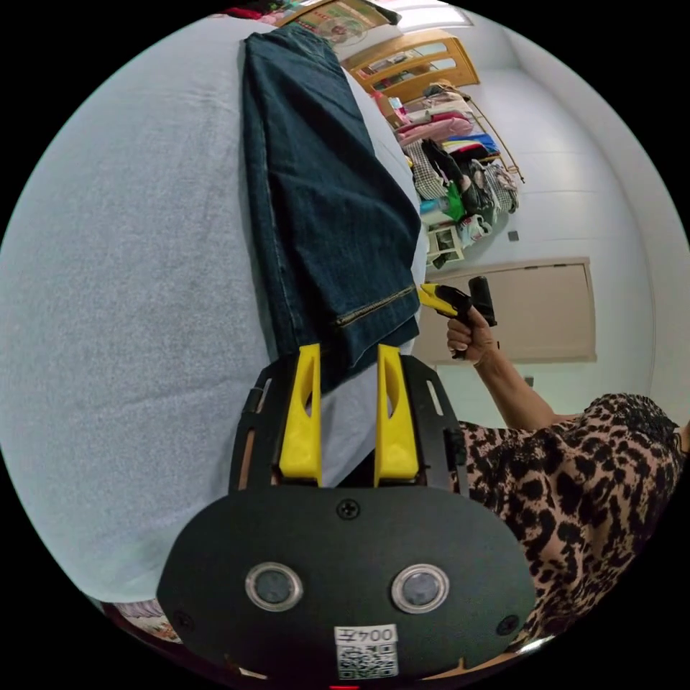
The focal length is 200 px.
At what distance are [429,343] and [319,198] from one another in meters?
2.896

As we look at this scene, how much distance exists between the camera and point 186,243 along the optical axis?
0.131 m

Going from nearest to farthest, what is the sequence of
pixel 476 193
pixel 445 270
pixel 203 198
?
pixel 203 198 → pixel 476 193 → pixel 445 270

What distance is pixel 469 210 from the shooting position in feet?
5.708

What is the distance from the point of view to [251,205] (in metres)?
0.172

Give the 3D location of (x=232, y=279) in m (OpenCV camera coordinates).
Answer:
(-0.111, -0.071, 0.170)

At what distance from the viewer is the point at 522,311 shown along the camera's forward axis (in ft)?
6.585

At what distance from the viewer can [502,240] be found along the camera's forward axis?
1974 mm

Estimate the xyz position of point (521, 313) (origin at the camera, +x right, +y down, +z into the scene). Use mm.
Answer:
(2265, -499, 2025)

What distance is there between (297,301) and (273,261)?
5.1cm

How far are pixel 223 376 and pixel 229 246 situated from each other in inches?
5.00

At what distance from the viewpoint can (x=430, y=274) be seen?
262.8cm

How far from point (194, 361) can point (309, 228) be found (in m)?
0.187

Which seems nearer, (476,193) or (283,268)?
(283,268)

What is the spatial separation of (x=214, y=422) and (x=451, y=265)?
10.141ft

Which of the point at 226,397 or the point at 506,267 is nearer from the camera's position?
the point at 226,397

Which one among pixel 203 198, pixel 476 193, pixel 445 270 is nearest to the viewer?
pixel 203 198

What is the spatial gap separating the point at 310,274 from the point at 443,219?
8.599 feet

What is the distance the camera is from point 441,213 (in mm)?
1872

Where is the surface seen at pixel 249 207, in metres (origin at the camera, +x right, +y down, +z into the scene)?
(-0.109, -0.160, 0.174)

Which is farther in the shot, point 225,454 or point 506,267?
point 506,267

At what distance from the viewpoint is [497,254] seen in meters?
2.066

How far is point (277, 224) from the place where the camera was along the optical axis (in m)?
0.191
